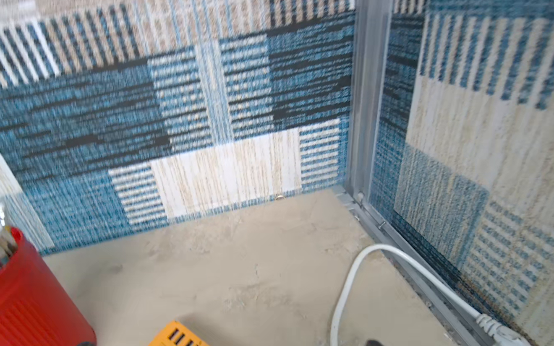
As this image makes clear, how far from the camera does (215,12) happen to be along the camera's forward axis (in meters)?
0.40

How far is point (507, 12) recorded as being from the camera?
0.28 m

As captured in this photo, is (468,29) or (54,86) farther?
(54,86)

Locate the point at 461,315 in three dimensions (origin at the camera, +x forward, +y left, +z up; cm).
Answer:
(36.4, -21.4, -16.0)

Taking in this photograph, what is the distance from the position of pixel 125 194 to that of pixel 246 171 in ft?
0.71

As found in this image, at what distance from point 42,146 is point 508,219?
59.4cm

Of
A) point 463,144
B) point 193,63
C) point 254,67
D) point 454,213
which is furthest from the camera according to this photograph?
point 254,67

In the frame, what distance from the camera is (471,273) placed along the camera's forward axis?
1.203ft

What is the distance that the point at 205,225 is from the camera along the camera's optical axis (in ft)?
1.52

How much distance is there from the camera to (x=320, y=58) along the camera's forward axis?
46.8 centimetres

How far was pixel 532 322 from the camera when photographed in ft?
1.01

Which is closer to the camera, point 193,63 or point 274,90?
point 193,63

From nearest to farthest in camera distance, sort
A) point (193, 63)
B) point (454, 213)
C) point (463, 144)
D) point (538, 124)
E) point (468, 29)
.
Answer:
point (538, 124) → point (468, 29) → point (463, 144) → point (454, 213) → point (193, 63)

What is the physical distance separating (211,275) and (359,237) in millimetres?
217

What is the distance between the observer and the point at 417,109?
0.41 m

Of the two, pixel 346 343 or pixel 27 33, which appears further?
pixel 27 33

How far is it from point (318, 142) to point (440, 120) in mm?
190

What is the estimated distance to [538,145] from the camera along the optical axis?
277mm

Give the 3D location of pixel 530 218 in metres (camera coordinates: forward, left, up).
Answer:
(0.295, -0.223, -0.041)

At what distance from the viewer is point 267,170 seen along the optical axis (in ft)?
1.69

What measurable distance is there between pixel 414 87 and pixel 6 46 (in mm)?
532

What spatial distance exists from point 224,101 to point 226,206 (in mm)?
177

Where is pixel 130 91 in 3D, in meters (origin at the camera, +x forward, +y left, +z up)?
(0.401, 0.219, 0.113)
